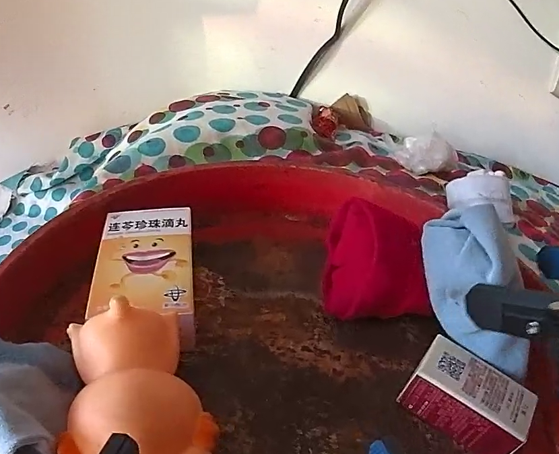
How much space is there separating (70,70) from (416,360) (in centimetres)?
55.6

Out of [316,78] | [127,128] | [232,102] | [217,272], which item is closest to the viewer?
[217,272]

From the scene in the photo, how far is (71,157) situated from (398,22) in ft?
1.462

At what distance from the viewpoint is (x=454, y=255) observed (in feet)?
0.572

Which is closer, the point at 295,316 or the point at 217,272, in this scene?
the point at 295,316

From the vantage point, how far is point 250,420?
0.167 m

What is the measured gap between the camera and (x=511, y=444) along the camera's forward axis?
14.2 cm

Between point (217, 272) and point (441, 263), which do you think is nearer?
point (441, 263)

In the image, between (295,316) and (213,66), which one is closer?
(295,316)

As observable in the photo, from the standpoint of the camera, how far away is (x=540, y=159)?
451mm

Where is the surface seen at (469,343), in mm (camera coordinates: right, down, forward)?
(91, 50, 175)

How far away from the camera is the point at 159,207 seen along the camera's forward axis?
0.261 m

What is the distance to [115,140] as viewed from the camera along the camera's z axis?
51.6 centimetres

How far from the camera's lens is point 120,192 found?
0.242 metres

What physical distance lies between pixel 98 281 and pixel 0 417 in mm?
91

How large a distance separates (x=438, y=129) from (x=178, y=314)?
0.410 meters

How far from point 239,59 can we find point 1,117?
0.407 metres

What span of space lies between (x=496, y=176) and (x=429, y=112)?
0.173m

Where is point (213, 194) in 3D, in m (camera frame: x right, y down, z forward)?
(-0.045, -0.023, 0.281)

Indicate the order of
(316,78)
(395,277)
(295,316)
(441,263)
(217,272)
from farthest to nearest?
(316,78)
(217,272)
(295,316)
(395,277)
(441,263)

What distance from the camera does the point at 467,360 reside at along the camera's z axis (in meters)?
0.170

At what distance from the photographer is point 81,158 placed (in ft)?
1.701

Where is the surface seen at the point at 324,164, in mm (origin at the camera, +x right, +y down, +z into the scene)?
(42, -58, 378)
